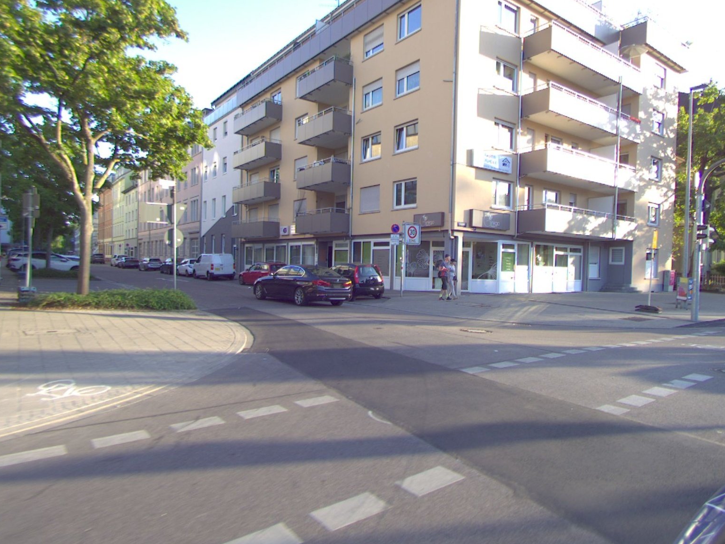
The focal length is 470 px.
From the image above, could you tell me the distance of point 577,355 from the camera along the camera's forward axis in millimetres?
8167

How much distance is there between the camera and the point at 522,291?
918 inches

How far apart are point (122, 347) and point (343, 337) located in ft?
13.9

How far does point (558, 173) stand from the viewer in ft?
79.3

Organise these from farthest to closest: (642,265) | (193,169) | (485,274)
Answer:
(193,169)
(642,265)
(485,274)

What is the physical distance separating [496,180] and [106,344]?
745 inches

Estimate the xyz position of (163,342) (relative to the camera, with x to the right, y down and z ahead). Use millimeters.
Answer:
(-3792, 1287, 8756)

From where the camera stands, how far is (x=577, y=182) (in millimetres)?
26498

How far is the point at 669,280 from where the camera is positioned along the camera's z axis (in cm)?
3080

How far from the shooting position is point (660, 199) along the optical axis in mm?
29985

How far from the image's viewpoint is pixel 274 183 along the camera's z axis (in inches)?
1324

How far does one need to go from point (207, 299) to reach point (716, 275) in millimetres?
41593

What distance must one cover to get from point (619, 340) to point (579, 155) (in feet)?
53.3

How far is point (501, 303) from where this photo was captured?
17648mm

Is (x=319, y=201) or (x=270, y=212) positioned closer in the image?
(x=319, y=201)

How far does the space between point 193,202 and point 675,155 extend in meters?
43.1

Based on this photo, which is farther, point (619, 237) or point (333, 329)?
point (619, 237)

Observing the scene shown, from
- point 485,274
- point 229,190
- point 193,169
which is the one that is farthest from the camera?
point 193,169

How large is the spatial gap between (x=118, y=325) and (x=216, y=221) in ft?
117

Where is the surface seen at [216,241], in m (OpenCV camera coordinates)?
(-14.02, -2.78, 44.38)

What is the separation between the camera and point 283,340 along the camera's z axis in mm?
9601

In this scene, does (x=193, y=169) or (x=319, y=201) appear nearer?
(x=319, y=201)

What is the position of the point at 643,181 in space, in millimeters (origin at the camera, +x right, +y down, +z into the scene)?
(16632, -5164, 28485)
